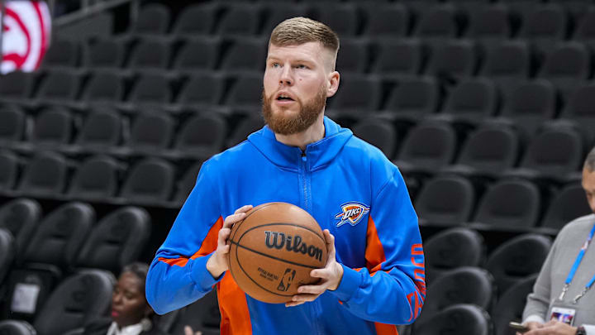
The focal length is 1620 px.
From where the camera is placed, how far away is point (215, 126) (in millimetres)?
15086

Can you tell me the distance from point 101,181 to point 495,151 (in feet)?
10.9

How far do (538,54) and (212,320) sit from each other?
26.9ft

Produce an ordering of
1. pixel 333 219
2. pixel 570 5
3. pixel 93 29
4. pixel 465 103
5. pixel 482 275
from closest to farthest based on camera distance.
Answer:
pixel 333 219 → pixel 482 275 → pixel 465 103 → pixel 570 5 → pixel 93 29

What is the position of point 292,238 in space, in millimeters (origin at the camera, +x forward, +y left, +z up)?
(3586, 12, -157)

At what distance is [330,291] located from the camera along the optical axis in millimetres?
3988

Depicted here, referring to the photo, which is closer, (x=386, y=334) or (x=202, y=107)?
(x=386, y=334)

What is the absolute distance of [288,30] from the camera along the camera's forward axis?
4.00 m

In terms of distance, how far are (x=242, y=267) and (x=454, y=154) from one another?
10.8 meters

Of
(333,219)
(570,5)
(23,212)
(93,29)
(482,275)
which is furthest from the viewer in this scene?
(93,29)

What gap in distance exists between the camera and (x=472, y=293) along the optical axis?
8695mm

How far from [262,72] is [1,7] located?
348 centimetres

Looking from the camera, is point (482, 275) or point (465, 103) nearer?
point (482, 275)

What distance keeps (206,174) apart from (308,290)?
72cm

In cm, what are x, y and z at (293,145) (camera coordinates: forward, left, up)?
(418, 1, 6)

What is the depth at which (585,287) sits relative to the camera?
6273 mm

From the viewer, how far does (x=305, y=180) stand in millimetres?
4090

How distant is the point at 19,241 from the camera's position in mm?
11773

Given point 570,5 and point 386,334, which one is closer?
point 386,334

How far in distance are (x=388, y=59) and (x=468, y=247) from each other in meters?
7.60

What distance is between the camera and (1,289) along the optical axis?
1091 cm

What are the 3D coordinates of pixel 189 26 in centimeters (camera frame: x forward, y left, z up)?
(2061, 137, 178)

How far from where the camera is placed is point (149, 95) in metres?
17.3
